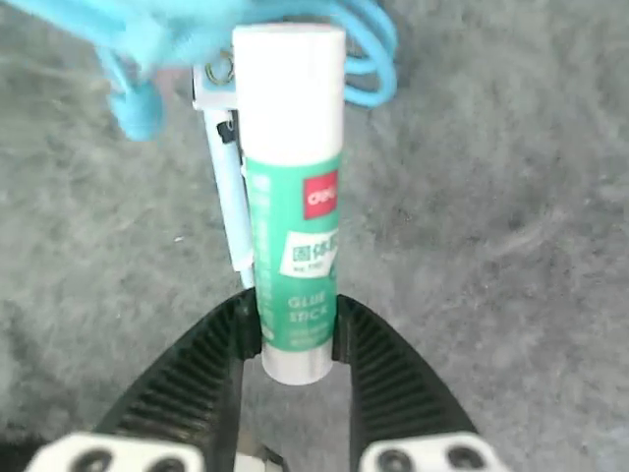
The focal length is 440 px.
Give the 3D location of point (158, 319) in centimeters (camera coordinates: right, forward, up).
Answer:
(-7.6, 20.5, -3.8)

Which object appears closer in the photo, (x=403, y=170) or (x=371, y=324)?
(x=371, y=324)

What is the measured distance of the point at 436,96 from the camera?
181mm

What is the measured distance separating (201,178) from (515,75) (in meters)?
0.135

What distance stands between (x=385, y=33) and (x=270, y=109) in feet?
0.339

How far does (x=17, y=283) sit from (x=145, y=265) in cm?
5.8

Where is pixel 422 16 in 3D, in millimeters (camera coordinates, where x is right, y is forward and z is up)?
(38, 171, 85)

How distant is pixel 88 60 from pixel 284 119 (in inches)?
4.97

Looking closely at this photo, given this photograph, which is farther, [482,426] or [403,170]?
[482,426]

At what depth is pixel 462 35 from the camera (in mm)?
174

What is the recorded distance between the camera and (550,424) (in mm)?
233

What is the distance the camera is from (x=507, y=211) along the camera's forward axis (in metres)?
0.197

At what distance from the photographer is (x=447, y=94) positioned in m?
0.181

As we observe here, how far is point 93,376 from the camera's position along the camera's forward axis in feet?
0.697

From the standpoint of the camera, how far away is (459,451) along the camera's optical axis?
0.244 ft

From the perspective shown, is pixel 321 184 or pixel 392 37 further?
pixel 392 37

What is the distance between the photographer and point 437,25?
0.173 meters

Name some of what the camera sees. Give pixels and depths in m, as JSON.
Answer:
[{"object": "glue stick", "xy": [292, 147], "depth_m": 0.089}]
